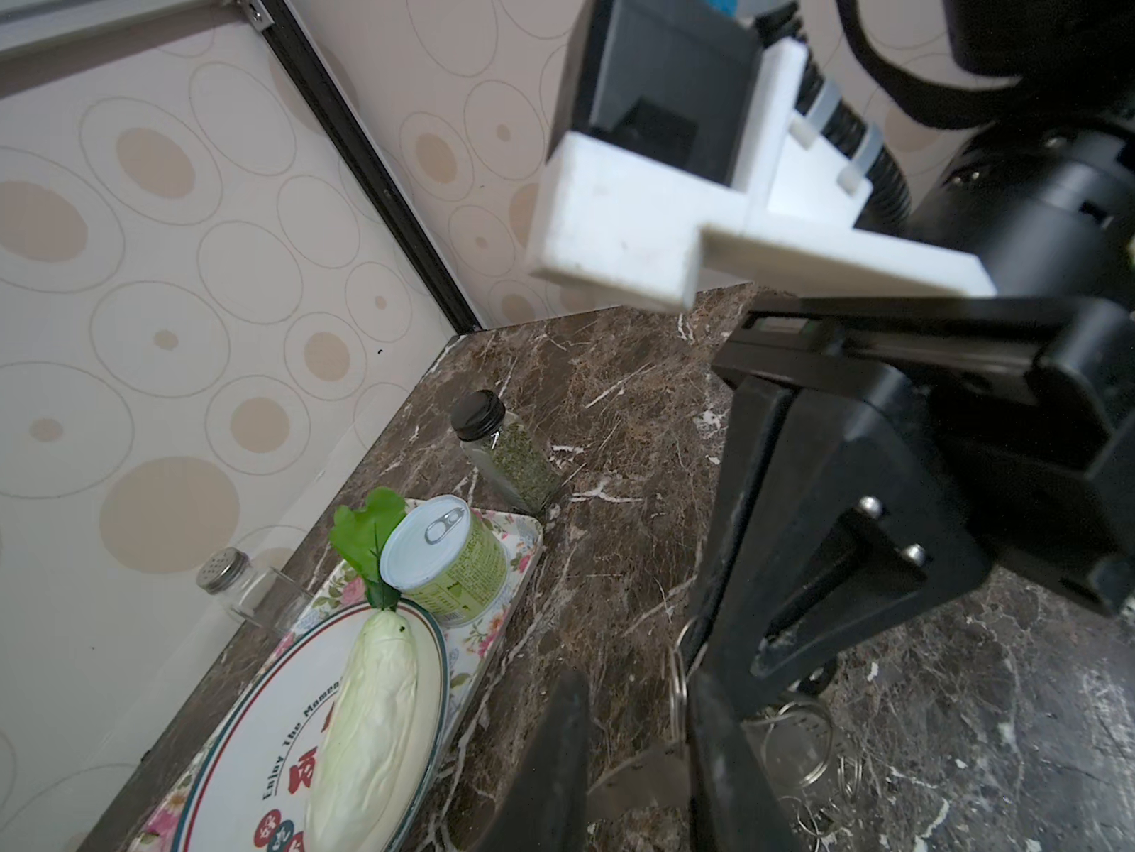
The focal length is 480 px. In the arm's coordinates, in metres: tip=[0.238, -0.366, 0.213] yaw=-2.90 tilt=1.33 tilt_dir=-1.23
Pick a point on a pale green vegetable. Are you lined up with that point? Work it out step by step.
Pale green vegetable: pixel (359, 755)
Spot straight below the gripper: below the picture
Offset right in the picture ~ -0.230 m
Offset up in the picture ~ 0.049 m
Picture right, in the arm's axes = (cos(yaw), sin(yaw)) = (cos(-2.90), sin(-2.90)) = (-0.971, -0.239)
Picture up, in the arm's axes = (-sin(yaw), cos(yaw)) = (0.239, -0.971)
Move = offset right * picture right + offset up * picture up = -0.230 * (-0.971, -0.239) + 0.049 * (0.239, -0.971) = (0.235, 0.007) m
Target = tip + move = (0.238, -0.366) + (0.235, 0.007) = (0.473, -0.359) m
Length of the move = sqrt(0.235**2 + 0.007**2) = 0.235 m
Lined up (within 0.02 m)? 0.235 >= 0.02, so no
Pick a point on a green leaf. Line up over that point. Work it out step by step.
Green leaf: pixel (359, 534)
Spot straight below the gripper: below the picture
Offset right in the picture ~ -0.255 m
Offset up in the picture ~ 0.173 m
Picture right, in the arm's axes = (cos(yaw), sin(yaw)) = (cos(-2.90), sin(-2.90)) = (-0.971, -0.239)
Picture up, in the arm's axes = (-sin(yaw), cos(yaw)) = (0.239, -0.971)
Move = offset right * picture right + offset up * picture up = -0.255 * (-0.971, -0.239) + 0.173 * (0.239, -0.971) = (0.289, -0.107) m
Target = tip + move = (0.238, -0.366) + (0.289, -0.107) = (0.527, -0.473) m
Length of the move = sqrt(0.289**2 + (-0.107)**2) = 0.308 m
Lined up to begin with (within 0.02 m)? 0.308 >= 0.02, so no
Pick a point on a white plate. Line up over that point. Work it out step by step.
White plate: pixel (250, 794)
Spot straight below the gripper: below the picture
Offset right in the picture ~ -0.351 m
Offset up in the picture ~ 0.047 m
Picture right, in the arm's axes = (cos(yaw), sin(yaw)) = (cos(-2.90), sin(-2.90)) = (-0.971, -0.239)
Picture up, in the arm's axes = (-sin(yaw), cos(yaw)) = (0.239, -0.971)
Move = offset right * picture right + offset up * picture up = -0.351 * (-0.971, -0.239) + 0.047 * (0.239, -0.971) = (0.352, 0.038) m
Target = tip + move = (0.238, -0.366) + (0.352, 0.038) = (0.590, -0.328) m
Length of the move = sqrt(0.352**2 + 0.038**2) = 0.354 m
Lined up to begin with (within 0.02 m)? 0.354 >= 0.02, so no
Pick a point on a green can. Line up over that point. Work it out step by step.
Green can: pixel (444, 560)
Spot straight below the gripper: below the picture
Offset right in the picture ~ -0.195 m
Offset up in the picture ~ 0.155 m
Picture right, in the arm's axes = (cos(yaw), sin(yaw)) = (cos(-2.90), sin(-2.90)) = (-0.971, -0.239)
Picture up, in the arm's axes = (-sin(yaw), cos(yaw)) = (0.239, -0.971)
Move = offset right * picture right + offset up * picture up = -0.195 * (-0.971, -0.239) + 0.155 * (0.239, -0.971) = (0.226, -0.104) m
Target = tip + move = (0.238, -0.366) + (0.226, -0.104) = (0.464, -0.470) m
Length of the move = sqrt(0.226**2 + (-0.104)**2) = 0.249 m
Lined up to begin with (within 0.02 m)? 0.249 >= 0.02, so no
